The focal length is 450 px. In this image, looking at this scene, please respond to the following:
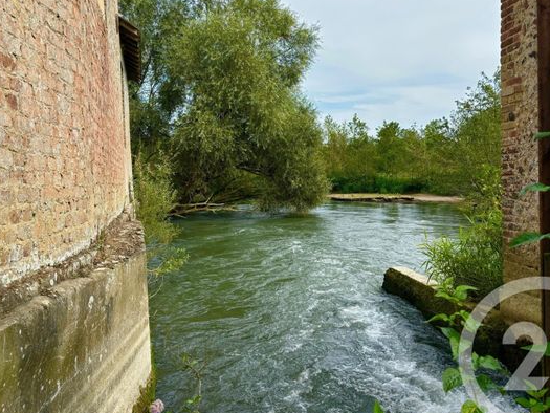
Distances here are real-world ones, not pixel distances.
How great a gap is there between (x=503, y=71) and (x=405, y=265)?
5872mm

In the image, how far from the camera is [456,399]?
4.61 m

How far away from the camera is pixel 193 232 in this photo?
52.4 feet

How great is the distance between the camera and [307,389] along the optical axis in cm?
485

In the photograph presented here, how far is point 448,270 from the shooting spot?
6.40 metres

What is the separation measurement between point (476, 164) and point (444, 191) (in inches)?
211

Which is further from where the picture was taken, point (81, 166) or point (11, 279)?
point (81, 166)

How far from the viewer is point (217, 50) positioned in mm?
17881

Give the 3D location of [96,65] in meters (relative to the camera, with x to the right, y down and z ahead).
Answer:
(-1.96, -1.55, 4.88)

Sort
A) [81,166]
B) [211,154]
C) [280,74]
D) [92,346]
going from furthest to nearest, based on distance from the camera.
1. [280,74]
2. [211,154]
3. [81,166]
4. [92,346]

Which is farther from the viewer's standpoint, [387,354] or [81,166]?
[387,354]

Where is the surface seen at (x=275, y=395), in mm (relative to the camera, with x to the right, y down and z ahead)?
(-4, 1928, 4692)

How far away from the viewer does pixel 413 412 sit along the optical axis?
14.3 feet

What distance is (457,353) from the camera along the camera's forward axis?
6.09ft

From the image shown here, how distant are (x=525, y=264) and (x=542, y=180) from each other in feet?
12.0

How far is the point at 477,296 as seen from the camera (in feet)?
19.4

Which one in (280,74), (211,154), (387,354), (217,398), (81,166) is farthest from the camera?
(280,74)

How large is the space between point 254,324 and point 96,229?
10.2 feet

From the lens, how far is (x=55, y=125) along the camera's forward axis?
3.12m

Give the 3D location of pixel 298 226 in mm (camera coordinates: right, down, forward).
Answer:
(865, 770, 17356)

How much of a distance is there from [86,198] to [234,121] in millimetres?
15016

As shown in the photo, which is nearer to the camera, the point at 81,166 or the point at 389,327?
the point at 81,166

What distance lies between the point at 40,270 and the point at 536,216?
4467 millimetres
